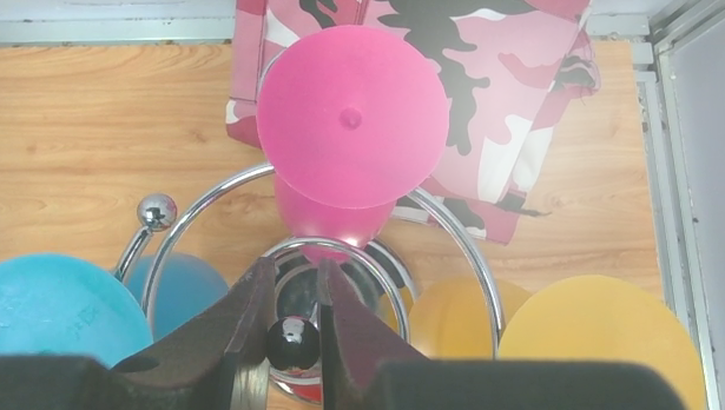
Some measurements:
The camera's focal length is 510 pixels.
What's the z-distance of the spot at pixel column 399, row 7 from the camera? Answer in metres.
0.383 m
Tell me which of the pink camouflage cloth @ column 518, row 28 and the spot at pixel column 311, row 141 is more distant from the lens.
the pink camouflage cloth @ column 518, row 28
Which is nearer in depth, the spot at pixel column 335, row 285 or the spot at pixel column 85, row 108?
the spot at pixel column 335, row 285
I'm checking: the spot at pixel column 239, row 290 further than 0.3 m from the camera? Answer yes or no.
no
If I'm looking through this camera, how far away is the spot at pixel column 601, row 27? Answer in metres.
0.509 m
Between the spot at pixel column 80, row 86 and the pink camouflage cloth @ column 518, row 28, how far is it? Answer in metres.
0.374 m
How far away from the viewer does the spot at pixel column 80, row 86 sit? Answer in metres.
0.436 m
